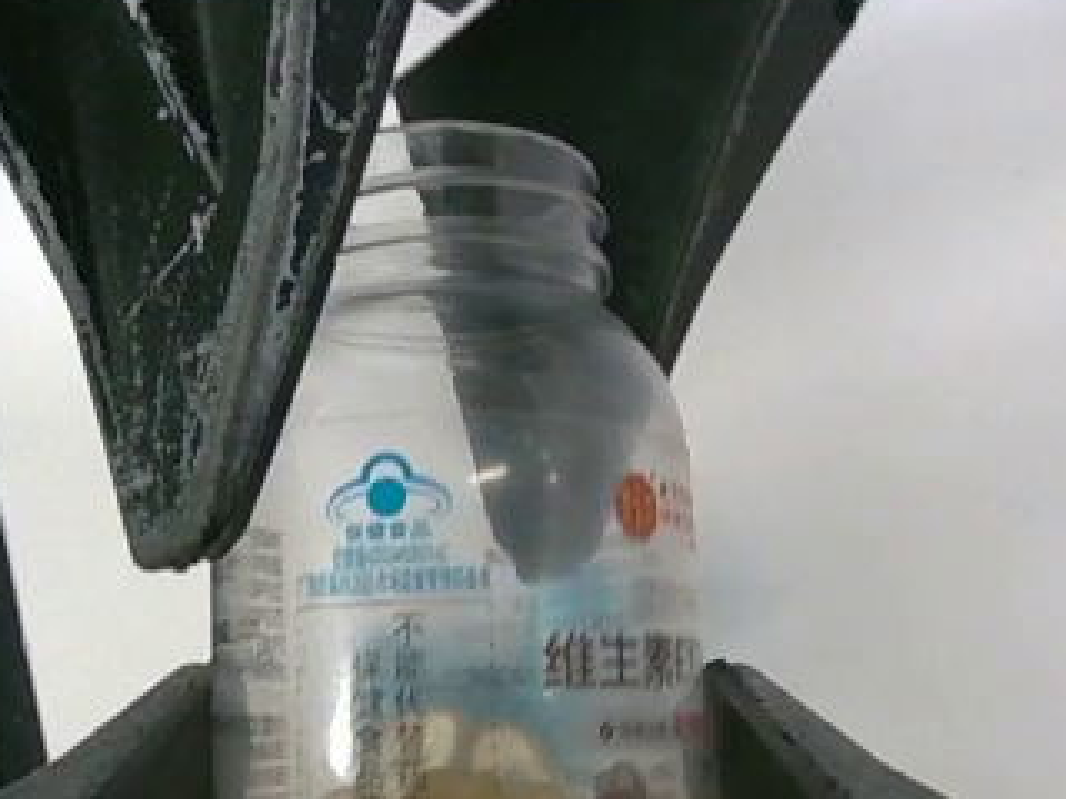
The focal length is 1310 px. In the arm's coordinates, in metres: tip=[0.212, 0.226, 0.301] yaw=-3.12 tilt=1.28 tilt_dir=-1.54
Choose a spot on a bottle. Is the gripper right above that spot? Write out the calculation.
Bottle: at (458, 717)
Going straight down, the gripper lands at: (468, 691)
Offset right in the picture ≈ 0.000 m
Offset up in the picture ≈ -0.012 m
Picture right, in the arm's axes = (cos(yaw), sin(yaw)) = (cos(-3.12), sin(-3.12)) = (-1.000, -0.022)
Picture up, in the arm's axes = (-sin(yaw), cos(yaw)) = (0.022, -1.000)
Move = offset right · picture right + offset up · picture up = 0.000 · (-1.000, -0.022) + (-0.012) · (0.022, -1.000) = (0.000, 0.012) m
Target = tip + move = (0.212, 0.226) + (0.000, 0.012) = (0.212, 0.238) m
Length of the move = √(0.000² + 0.012²) = 0.012 m
Lined up (within 0.02 m)? 0.012 < 0.02, so yes
